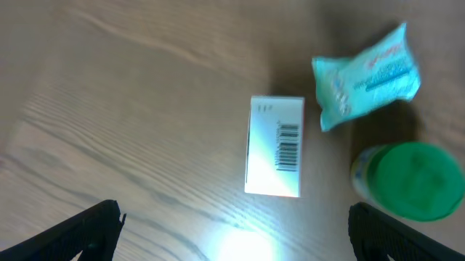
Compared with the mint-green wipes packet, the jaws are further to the left in the image.
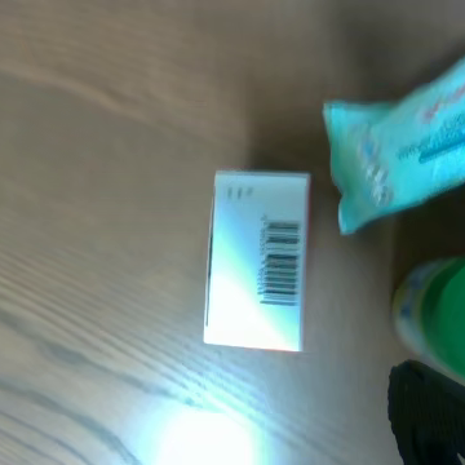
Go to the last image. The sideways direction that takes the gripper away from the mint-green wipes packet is left.
